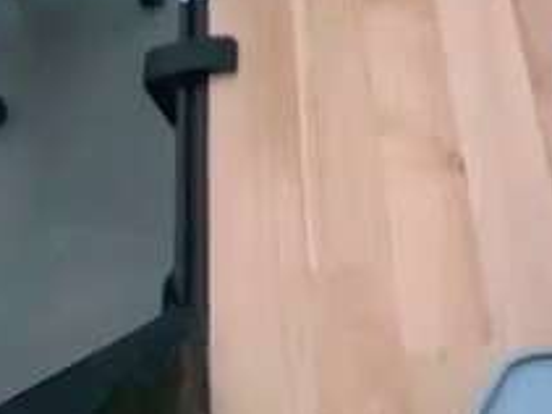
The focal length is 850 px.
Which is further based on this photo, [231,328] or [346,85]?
[346,85]

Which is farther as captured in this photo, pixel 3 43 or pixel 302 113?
pixel 3 43

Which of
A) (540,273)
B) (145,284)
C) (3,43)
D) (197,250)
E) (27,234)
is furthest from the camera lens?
(3,43)

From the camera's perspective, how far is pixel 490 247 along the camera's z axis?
44.2cm

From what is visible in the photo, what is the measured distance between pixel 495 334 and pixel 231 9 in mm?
284

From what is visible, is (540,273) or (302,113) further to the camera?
(302,113)

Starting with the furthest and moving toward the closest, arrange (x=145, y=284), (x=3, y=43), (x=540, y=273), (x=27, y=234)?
1. (x=3, y=43)
2. (x=27, y=234)
3. (x=145, y=284)
4. (x=540, y=273)

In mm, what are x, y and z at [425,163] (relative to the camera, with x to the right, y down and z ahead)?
(86, -24, 477)

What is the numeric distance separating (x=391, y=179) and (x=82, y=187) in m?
1.220

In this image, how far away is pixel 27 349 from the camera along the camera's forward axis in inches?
58.59

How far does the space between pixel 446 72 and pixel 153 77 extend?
0.186 meters

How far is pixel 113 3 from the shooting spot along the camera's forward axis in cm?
184.2

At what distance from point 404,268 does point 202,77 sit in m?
0.189

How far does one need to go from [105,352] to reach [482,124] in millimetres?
414

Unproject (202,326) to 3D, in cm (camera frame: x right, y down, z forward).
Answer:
(-3.7, 6.3, 46.3)

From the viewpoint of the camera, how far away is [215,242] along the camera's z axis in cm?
48.8

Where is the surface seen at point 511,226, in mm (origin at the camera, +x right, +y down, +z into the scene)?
(127, 11, 444)

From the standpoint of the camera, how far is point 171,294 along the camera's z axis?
18.88 inches

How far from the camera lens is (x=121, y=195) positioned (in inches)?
62.63

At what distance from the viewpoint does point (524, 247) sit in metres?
0.436

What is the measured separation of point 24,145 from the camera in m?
1.710

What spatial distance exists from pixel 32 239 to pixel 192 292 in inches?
46.71

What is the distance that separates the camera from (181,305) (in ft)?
1.547
